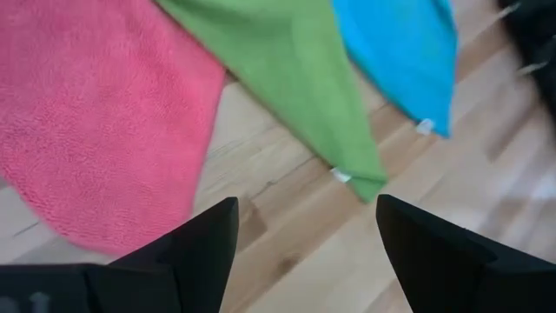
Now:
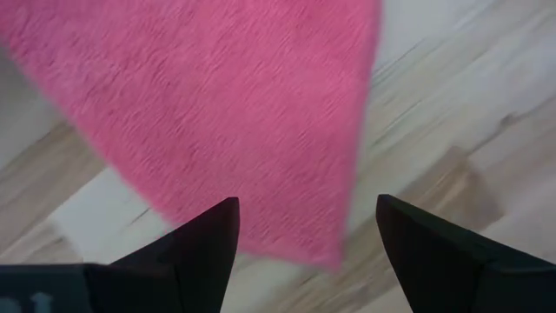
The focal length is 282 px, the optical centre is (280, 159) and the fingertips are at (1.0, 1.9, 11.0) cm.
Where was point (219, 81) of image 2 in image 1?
[115, 143]
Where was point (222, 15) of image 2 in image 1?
[124, 107]
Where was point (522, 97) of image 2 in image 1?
[275, 173]
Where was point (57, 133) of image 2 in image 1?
out of view
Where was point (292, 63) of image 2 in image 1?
[164, 140]
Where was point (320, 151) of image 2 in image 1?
[174, 190]
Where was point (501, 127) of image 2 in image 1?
[267, 186]
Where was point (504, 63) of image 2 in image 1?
[267, 158]
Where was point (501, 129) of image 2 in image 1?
[267, 187]
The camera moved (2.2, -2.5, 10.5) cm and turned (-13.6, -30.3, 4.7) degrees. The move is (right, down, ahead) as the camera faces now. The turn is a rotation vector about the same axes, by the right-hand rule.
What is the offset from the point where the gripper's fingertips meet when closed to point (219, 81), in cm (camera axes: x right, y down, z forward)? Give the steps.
Same point in image 1: (115, 143)
Lens distortion: small
With the camera's turn undone = (115, 143) rotated by (13.6, 30.3, -4.7) degrees = (275, 86)
Disparity in x = 275 - 219 = 56 px
Pixels from centre = 275 - 280 = -5 px
Depth = (focal length * move right - pixels from centre * move ahead) / disparity = (282 * 2.2 - (-5) * 10.5) / 56 = (620.4 - (-52.5)) / 56 = 672.9 / 56 = 12.0 cm
Right of the camera = (x - centre x) * depth / focal length = (219 - 280) * 12.0 / 282 = -2.6 cm
Down from the camera = (y - centre y) * depth / focal length = (81 - 159) * 12.0 / 282 = -3.3 cm
Offset = (right, down, depth) - fingertips = (-2.6, -3.3, 12.0) - (1.0, 1.9, 11.0) = (-3.6, -5.2, 1.0) cm
Between the fingers? no
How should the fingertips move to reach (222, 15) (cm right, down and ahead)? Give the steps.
Same point in image 1: (124, 107)
Lens distortion: small
With the camera's turn undone = (124, 107) rotated by (13.6, 30.3, -4.7) degrees = (277, 51)
Disparity in x = 277 - 222 = 55 px
Pixels from centre = 277 - 280 = -3 px
Depth = (focal length * move right - pixels from centre * move ahead) / disparity = (282 * 2.2 - (-3) * 10.5) / 55 = (620.4 - (-31.5)) / 55 = 651.9 / 55 = 11.9 cm
Right of the camera = (x - centre x) * depth / focal length = (222 - 280) * 11.9 / 282 = -2.4 cm
Down from the camera = (y - centre y) * depth / focal length = (15 - 159) * 11.9 / 282 = -6.1 cm
Offset = (right, down, depth) - fingertips = (-2.4, -6.1, 11.9) - (1.0, 1.9, 11.0) = (-3.4, -8.0, 0.9) cm
Between the fingers? no
